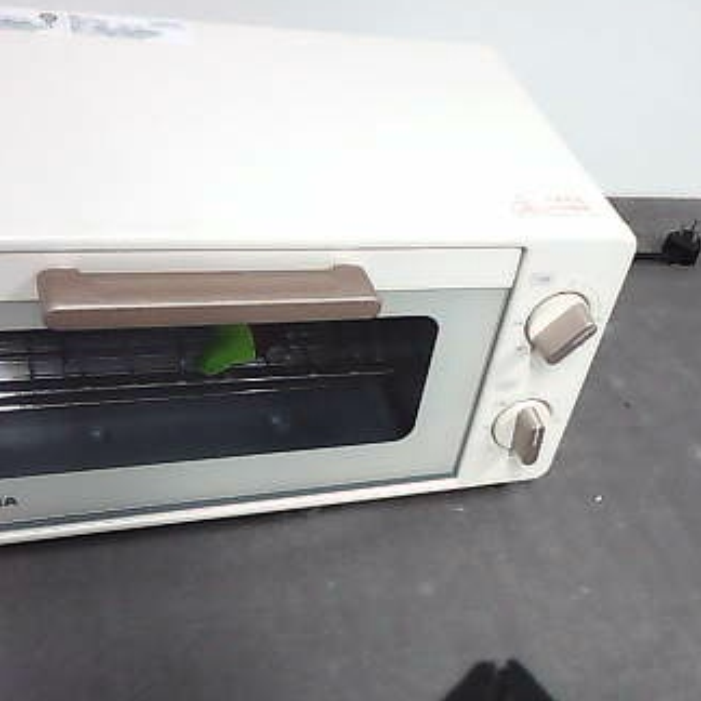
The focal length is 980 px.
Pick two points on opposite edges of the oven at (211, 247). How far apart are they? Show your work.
Actual size: about 26.3 cm
Opposite edges: (193, 517), (226, 27)
Size in pixels = sqrt((226 - 193)^2 + (517 - 27)^2) = 491 px
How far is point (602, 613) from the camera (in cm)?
59.4
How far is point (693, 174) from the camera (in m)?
0.993
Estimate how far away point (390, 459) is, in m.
0.562
